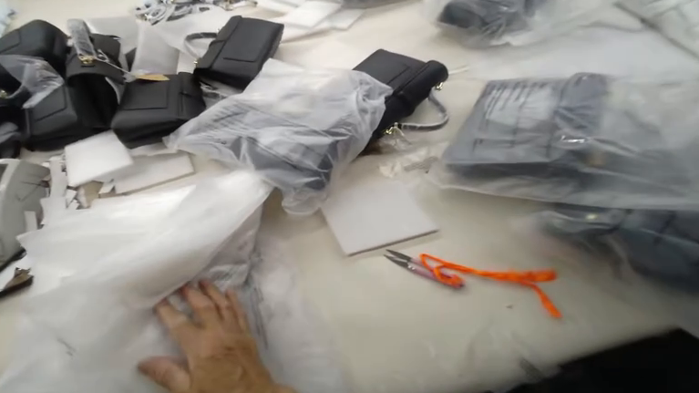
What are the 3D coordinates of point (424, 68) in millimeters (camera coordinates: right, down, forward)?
(128, -293, 493)

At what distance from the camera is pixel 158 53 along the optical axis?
0.48 m

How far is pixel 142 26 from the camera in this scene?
439 millimetres

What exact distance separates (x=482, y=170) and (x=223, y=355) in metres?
0.41

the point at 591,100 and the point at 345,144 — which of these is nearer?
the point at 345,144

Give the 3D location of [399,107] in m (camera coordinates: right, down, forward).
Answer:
(0.083, -0.202, 0.490)

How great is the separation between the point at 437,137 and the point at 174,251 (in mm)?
494

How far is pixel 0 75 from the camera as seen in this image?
1.227 ft

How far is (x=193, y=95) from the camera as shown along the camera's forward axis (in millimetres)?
483

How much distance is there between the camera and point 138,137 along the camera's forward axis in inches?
15.16

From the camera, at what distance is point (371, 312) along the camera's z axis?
1.380 feet

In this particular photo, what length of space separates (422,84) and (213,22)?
22.46 inches

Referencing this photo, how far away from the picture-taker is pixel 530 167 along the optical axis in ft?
1.35

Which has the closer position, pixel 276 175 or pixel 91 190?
pixel 276 175

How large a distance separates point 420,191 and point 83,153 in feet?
2.04

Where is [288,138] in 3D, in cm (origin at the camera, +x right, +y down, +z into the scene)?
(-8.3, -10.5, 37.4)

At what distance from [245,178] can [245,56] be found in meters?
0.39

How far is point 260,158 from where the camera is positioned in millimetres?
378

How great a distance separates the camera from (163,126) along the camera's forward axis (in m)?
0.39

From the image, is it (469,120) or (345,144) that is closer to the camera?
(345,144)

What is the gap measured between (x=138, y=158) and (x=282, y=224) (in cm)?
32.2
